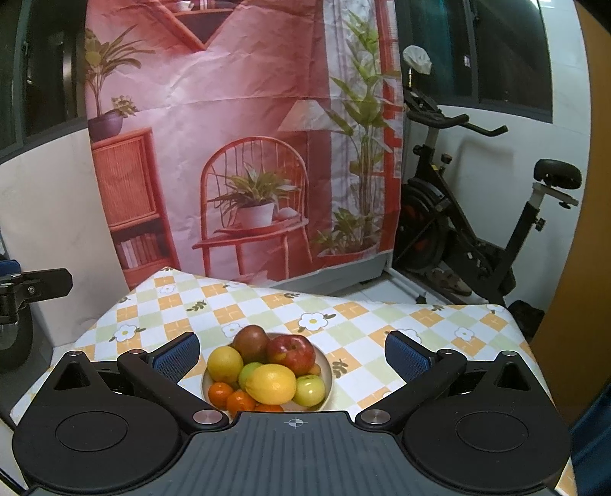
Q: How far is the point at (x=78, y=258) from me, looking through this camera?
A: 101.3 cm or so.
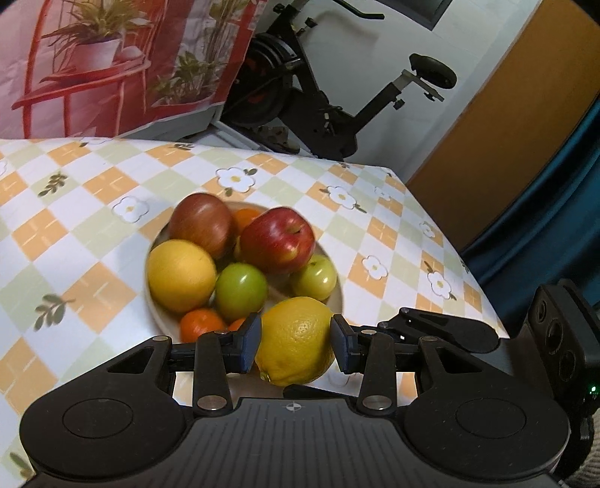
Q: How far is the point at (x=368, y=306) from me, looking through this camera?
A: 32.7 cm or so.
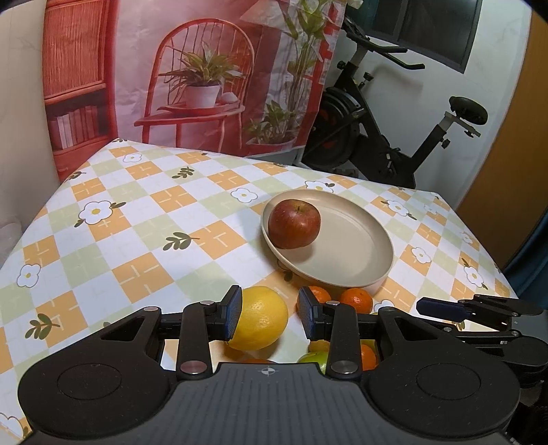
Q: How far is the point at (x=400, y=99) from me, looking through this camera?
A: 122.3 cm or so.
